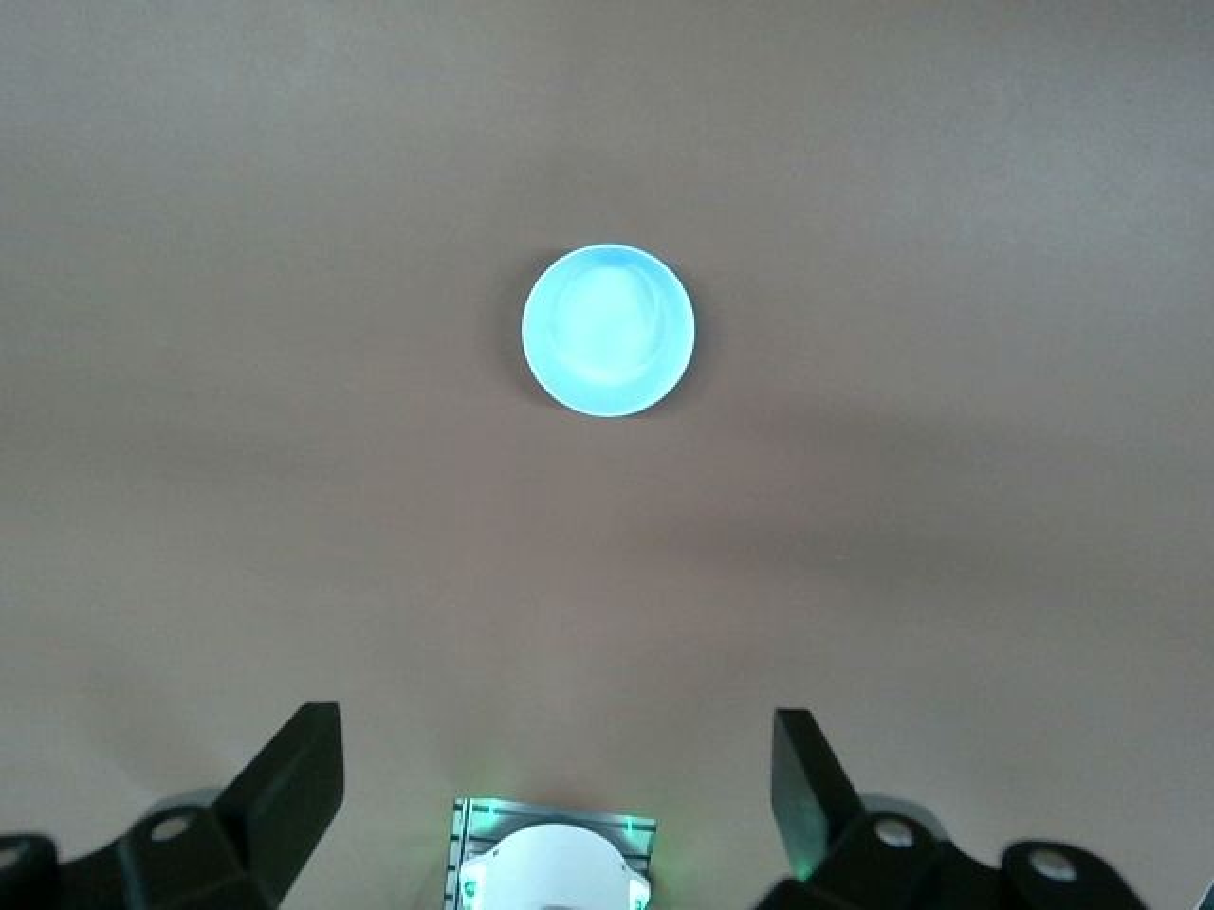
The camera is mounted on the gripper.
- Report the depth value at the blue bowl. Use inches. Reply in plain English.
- Depth: 21.6 inches.
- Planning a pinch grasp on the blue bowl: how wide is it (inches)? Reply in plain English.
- Something like 4.8 inches.
